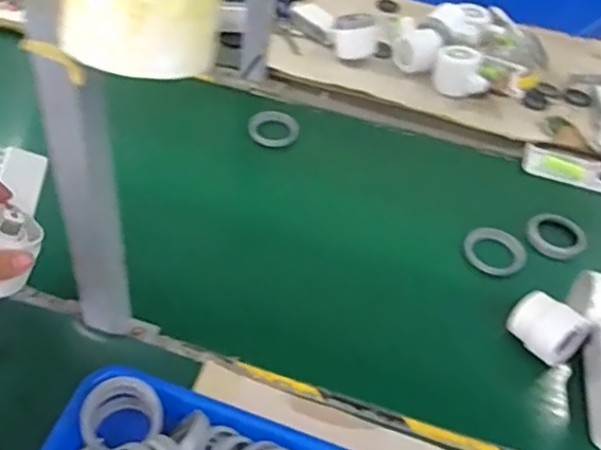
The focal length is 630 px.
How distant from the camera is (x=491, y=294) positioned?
0.737 metres

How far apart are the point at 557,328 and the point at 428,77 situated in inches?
18.34

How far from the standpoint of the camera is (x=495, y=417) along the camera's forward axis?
685 millimetres

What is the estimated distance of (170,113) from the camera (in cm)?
82.6

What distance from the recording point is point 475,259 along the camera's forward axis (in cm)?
73.8

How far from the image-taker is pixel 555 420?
65.4 cm

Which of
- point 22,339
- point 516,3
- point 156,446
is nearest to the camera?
point 156,446

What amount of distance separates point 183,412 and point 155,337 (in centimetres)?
9.5

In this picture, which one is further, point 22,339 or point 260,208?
point 260,208

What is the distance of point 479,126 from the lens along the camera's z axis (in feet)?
2.905

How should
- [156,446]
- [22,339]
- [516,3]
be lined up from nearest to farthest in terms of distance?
[156,446] < [22,339] < [516,3]

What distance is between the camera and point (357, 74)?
93.8 centimetres

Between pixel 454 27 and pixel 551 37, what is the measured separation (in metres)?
0.277

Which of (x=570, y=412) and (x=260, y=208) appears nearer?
(x=570, y=412)

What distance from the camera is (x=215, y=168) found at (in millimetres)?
818

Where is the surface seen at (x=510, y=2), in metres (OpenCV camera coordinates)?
(0.775, -0.829, 2.393)

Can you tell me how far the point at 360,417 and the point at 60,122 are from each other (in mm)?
354

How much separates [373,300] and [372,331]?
0.124 ft

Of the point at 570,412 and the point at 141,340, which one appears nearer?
the point at 141,340

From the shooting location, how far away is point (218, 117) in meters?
0.843

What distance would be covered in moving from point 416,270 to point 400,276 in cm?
2.0

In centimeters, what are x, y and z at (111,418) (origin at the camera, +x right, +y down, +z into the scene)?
(-15.8, 16.1, 52.2)

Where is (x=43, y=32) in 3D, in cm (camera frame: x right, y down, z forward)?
(-14.5, -10.9, 34.4)
